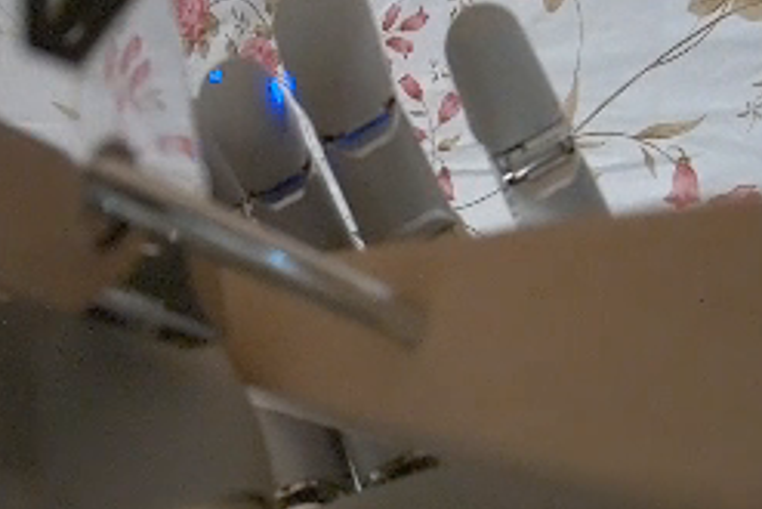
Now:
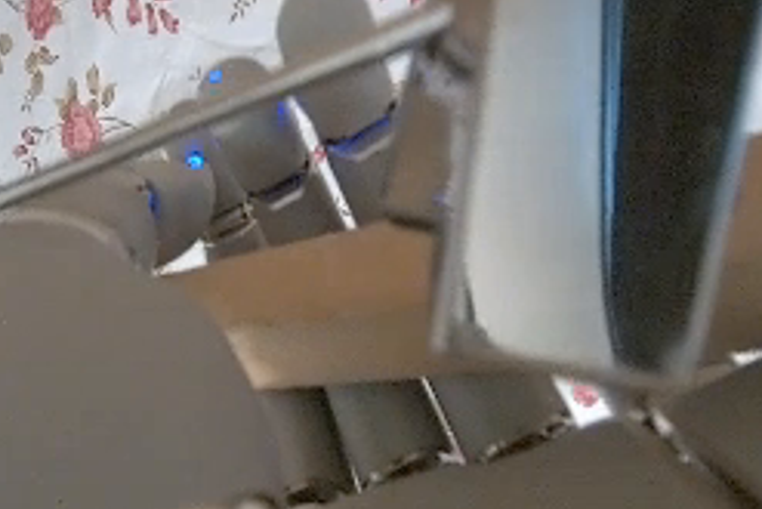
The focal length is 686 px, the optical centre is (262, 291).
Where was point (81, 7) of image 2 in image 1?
out of view
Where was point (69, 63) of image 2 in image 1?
out of view
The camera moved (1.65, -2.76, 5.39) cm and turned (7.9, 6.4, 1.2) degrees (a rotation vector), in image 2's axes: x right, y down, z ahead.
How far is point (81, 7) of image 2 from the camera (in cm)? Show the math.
Match in image 1: out of view, so can't triangulate
Depth ~ 62.4 cm
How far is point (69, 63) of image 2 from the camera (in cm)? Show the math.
Match in image 1: out of view, so can't triangulate
Depth ~ 64.6 cm
